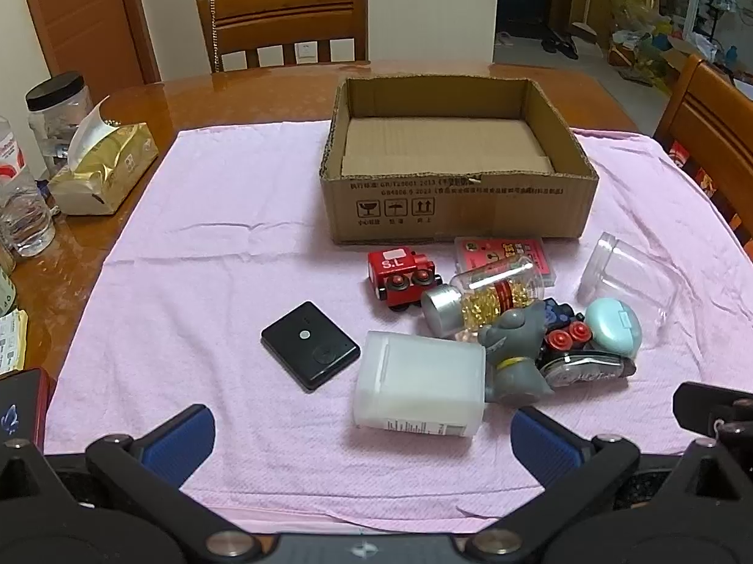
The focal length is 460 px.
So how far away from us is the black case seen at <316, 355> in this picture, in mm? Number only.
339
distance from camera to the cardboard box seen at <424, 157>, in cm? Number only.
49.9
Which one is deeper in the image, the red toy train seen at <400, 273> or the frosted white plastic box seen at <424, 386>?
red toy train
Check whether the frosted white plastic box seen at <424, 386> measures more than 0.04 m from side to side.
Yes.
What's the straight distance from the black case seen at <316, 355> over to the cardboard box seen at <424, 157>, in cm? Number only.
28.0
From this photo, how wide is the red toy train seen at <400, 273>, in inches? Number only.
2.1
